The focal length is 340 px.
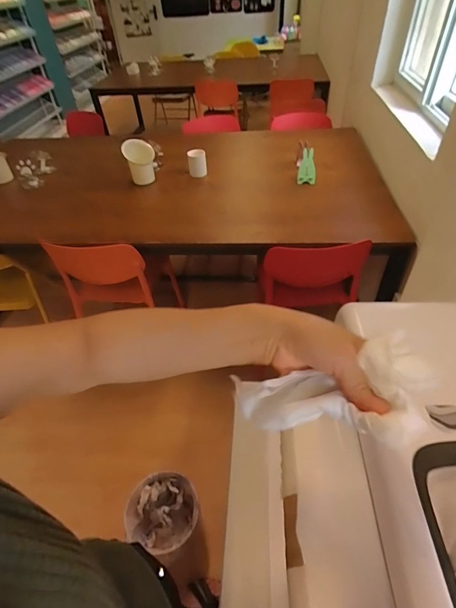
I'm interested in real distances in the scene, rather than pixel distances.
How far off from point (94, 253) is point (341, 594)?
46.18 inches

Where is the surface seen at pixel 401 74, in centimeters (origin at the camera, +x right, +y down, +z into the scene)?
(84.7, -111.8, 167.5)

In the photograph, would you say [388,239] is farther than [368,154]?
No

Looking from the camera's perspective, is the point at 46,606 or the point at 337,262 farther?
the point at 337,262

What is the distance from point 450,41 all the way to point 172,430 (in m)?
1.88

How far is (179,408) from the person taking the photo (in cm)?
153.6

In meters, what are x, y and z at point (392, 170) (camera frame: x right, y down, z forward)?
(0.787, -0.639, 1.640)

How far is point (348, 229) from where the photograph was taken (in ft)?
4.24

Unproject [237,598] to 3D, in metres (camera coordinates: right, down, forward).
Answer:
(0.014, 0.433, 0.505)

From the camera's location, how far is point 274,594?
0.47m

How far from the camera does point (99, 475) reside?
57.83 inches

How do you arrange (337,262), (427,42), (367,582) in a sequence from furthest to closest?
1. (427,42)
2. (337,262)
3. (367,582)

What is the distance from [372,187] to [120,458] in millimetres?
1665

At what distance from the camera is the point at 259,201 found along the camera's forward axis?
5.104 ft

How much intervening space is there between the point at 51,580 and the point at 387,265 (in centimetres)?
129.4

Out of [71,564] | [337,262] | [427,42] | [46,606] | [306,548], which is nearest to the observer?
[46,606]

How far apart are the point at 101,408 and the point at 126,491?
381 millimetres

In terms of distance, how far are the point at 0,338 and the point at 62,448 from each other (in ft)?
4.79

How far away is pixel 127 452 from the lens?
4.951ft

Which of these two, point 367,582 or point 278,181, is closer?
point 367,582

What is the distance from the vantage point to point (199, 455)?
144.3cm

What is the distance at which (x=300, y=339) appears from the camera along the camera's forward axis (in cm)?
31.8

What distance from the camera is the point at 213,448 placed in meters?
1.44
